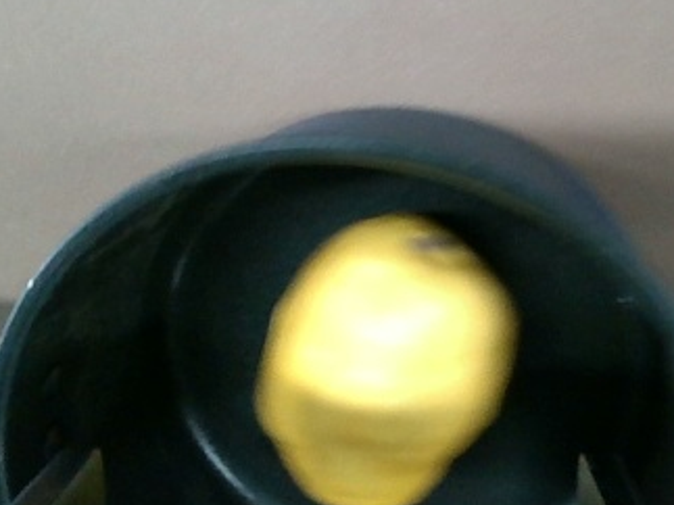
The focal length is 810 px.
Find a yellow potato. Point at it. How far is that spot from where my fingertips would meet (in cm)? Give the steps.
Where the fingertips would meet: pixel (348, 474), depth ≈ 16.4 cm
Yellow potato: pixel (389, 349), depth ≈ 19.9 cm
Forward = object depth - fingertip depth = 19.9 - 16.4 = 3.5 cm
Right of the fingertips ≈ 0.8 cm
Down from the fingertips ≈ -1.8 cm
Distance = sqrt(forward^2 + right^2 + down^2) = sqrt(3.5^2 + 0.8^2 + (-1.8)^2) = 4.0 cm
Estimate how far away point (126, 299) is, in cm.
23.4
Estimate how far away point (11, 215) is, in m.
0.267
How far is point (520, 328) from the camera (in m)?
0.245
